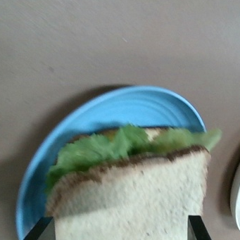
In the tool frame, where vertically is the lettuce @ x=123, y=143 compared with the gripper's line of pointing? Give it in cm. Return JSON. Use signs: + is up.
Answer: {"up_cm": 4.1}
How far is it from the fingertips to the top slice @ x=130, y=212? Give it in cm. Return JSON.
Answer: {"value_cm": 2.5}
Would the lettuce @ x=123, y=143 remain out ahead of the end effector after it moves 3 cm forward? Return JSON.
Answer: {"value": true}
